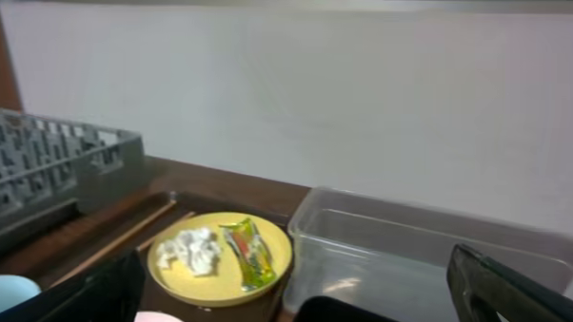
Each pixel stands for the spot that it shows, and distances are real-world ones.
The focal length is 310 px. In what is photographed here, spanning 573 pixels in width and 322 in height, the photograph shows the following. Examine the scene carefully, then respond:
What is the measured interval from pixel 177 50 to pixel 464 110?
1.896 feet

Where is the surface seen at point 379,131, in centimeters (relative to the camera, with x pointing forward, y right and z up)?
(57.7, 17.4, 5.5)

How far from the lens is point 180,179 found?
0.67 meters

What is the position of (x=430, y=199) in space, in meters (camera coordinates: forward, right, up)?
(0.587, 0.277, -0.075)

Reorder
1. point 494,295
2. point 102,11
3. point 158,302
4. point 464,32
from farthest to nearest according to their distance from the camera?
point 102,11 → point 464,32 → point 158,302 → point 494,295

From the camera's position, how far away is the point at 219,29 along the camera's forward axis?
2.034 feet

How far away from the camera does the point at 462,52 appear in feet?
1.61

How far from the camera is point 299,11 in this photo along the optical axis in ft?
1.83

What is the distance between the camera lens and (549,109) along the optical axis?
47.5cm

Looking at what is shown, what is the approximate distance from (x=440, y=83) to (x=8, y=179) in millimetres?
653

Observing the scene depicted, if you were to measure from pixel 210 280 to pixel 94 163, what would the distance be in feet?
1.00

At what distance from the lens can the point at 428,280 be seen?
0.29 metres

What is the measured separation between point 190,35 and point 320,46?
0.28 metres

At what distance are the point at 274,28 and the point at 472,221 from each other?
460 millimetres

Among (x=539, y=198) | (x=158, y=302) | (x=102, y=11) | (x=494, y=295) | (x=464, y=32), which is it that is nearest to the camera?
(x=494, y=295)

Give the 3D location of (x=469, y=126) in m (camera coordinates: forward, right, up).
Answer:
(0.522, 0.313, 0.059)

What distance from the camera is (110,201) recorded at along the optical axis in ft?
1.84

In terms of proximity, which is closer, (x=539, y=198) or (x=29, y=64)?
(x=539, y=198)

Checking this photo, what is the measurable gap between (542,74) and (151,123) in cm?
78.0

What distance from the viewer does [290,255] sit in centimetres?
41.1

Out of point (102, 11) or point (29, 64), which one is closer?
point (102, 11)

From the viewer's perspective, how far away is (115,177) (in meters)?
0.56

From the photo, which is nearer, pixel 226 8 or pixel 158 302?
pixel 158 302
